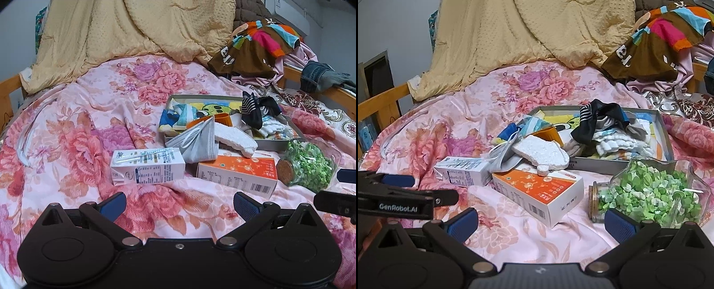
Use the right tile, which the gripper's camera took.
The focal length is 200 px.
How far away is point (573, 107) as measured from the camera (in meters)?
0.557

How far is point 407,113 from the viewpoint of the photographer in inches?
20.18

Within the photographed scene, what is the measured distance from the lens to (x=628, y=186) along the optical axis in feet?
0.787

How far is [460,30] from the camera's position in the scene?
1023 mm

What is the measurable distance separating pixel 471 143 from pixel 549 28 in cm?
77.0

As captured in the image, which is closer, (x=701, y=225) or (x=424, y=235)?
(x=424, y=235)

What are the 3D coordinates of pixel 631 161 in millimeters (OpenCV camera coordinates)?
(143, 24, 272)

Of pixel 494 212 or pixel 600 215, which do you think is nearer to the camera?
pixel 600 215

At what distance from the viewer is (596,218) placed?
236 mm

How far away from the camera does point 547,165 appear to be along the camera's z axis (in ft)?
0.970

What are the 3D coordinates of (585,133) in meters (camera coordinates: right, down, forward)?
(0.084, -0.020, 0.328)

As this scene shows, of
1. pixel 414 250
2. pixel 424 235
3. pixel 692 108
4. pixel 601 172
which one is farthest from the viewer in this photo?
pixel 692 108

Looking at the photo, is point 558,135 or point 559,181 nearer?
point 559,181

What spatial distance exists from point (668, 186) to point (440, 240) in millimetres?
260

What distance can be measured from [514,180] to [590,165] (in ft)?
0.424

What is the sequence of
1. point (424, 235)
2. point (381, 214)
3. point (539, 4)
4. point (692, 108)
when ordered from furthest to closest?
point (539, 4) > point (692, 108) > point (381, 214) > point (424, 235)

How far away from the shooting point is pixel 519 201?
28.1 centimetres

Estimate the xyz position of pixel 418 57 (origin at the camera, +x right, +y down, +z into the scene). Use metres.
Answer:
(-0.917, -0.698, 1.244)

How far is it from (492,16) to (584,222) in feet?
3.614

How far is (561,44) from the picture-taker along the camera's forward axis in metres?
0.829

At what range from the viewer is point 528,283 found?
0.045 m

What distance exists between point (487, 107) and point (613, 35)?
625 millimetres

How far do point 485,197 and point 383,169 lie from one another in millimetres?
236
